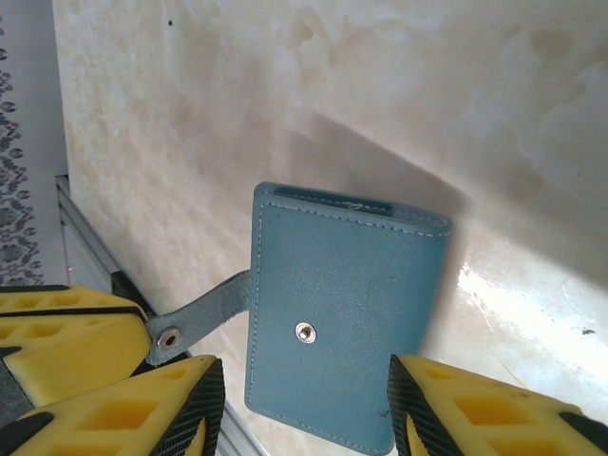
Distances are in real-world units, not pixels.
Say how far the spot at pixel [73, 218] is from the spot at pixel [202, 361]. 50.9 cm
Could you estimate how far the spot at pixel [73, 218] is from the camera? 50.1 cm
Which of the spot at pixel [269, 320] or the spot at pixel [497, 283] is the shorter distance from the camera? The spot at pixel [497, 283]
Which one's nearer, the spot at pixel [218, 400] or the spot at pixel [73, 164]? The spot at pixel [218, 400]
